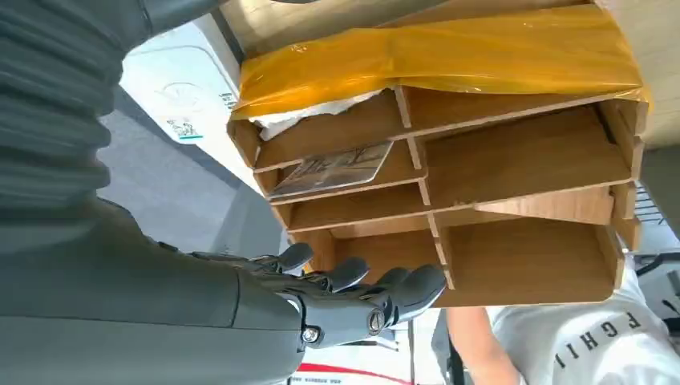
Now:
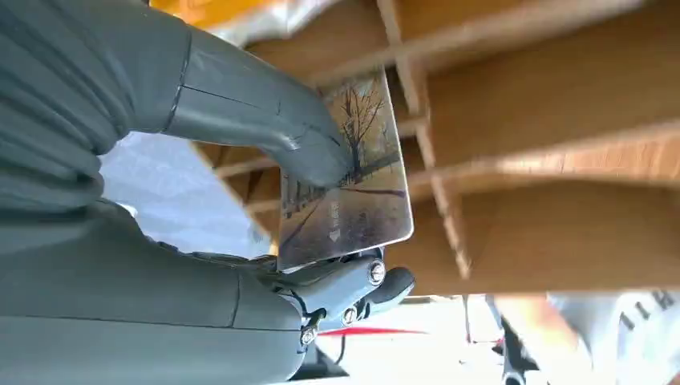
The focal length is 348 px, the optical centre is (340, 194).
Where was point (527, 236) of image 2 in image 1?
[500, 263]
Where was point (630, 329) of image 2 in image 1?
[562, 368]
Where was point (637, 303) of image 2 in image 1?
[569, 345]
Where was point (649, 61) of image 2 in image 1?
[583, 154]
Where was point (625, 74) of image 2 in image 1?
[570, 160]
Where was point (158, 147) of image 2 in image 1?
[122, 161]
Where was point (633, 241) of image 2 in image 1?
[571, 270]
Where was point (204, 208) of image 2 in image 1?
[159, 228]
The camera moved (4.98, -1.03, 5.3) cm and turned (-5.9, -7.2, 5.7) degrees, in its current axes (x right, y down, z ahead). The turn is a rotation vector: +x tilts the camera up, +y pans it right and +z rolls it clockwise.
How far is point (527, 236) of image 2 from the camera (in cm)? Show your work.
Same point in image 1: (500, 263)
Lens distortion: small
With the camera's turn undone = (500, 263) rotated by (5.9, 7.2, -5.7) degrees = (559, 211)
Parallax in x = 559 - 527 = 32 px
Pixels from centre = 559 - 340 = 219 px
Depth = (focal length × move right - pixels from centre × move ahead) / parallax = (348 × 4.98 - 219 × 5.3) / 32 = (1733.04 - 1160.7) / 32 = 572.34 / 32 = 17.9 cm
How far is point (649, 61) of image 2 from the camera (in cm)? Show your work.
Same point in image 1: (583, 154)
Lens distortion: small
With the camera's turn undone = (583, 154) rotated by (5.9, 7.2, -5.7) degrees = (653, 81)
Parallax in y = 81 - 61 = 20 px
Pixels from centre = 81 - 194 = -113 px
Depth = (focal length × move down - pixels from centre × move ahead) / parallax = (348 × (-1.03) - (-113) × 5.3) / 20 = (-358.44 - (-598.9)) / 20 = 240.46 / 20 = 12.0 cm
